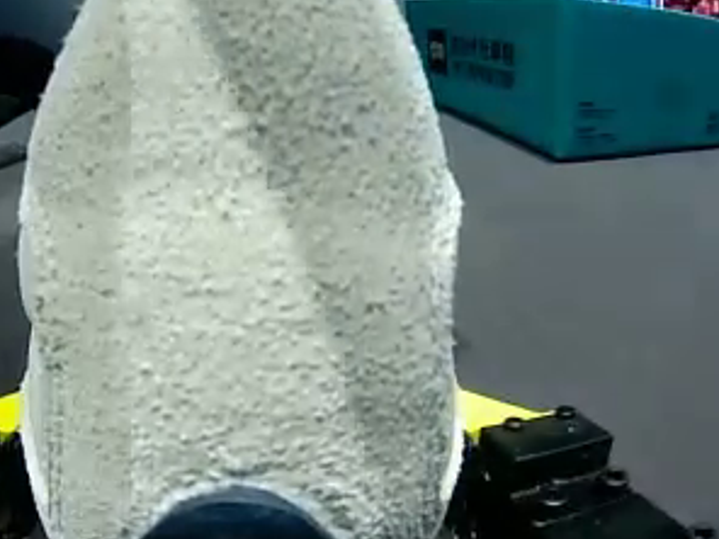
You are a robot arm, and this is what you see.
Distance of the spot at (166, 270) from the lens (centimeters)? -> 6cm.
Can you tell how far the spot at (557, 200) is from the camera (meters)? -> 0.34m.
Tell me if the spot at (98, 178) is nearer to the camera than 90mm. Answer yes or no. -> Yes.
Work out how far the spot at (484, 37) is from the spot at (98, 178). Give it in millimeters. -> 516mm.
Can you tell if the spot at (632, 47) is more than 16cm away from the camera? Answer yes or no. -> Yes.
